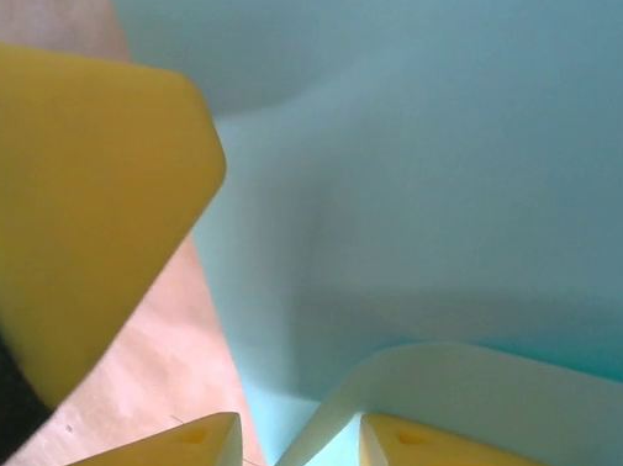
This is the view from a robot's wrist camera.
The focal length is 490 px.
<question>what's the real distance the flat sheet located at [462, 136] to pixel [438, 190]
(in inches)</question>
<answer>Looks like 0.3 inches.</answer>
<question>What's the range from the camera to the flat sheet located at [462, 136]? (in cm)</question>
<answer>Somewhere near 6.5 centimeters.</answer>
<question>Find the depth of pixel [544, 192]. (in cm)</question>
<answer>Its depth is about 6.1 centimeters.</answer>
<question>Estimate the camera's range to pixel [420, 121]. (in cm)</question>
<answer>Roughly 6.8 centimeters from the viewpoint.</answer>
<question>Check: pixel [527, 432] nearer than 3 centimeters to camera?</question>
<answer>no</answer>
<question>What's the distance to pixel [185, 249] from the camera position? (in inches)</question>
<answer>Approximately 4.2 inches.</answer>
